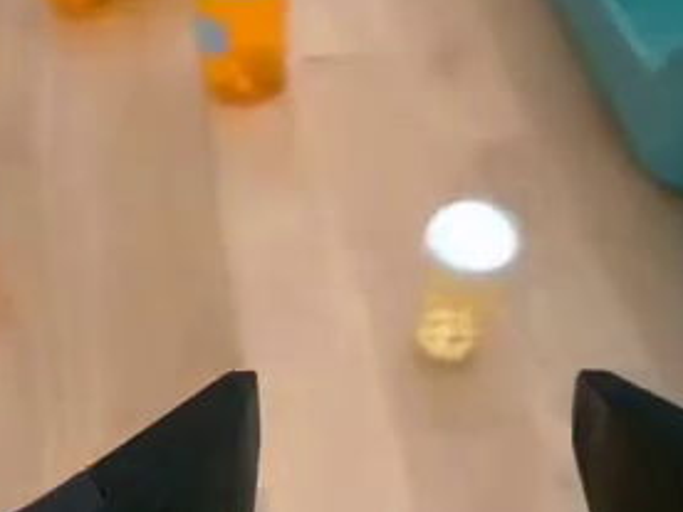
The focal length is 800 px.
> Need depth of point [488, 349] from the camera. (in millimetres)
283
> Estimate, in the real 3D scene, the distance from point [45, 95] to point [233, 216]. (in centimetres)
11.2
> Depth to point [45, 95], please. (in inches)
13.9
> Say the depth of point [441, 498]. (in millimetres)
250
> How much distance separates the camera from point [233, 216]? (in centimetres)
31.5
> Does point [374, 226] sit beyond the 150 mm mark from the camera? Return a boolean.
True
